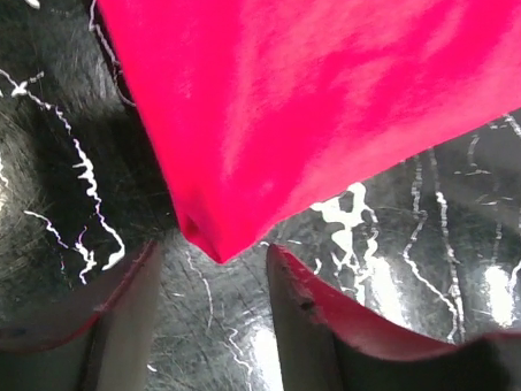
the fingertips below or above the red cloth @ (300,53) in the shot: Below.
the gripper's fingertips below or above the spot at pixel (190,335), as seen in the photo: Above.
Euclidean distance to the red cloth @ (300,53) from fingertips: 7.6 cm.
